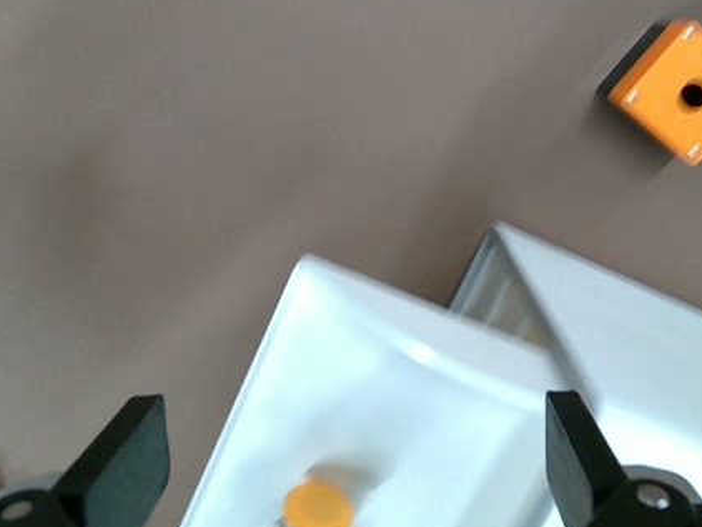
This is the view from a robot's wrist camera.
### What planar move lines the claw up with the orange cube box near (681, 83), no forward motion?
Right: 216 mm, up: 86 mm

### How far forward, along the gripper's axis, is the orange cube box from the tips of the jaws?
304 mm

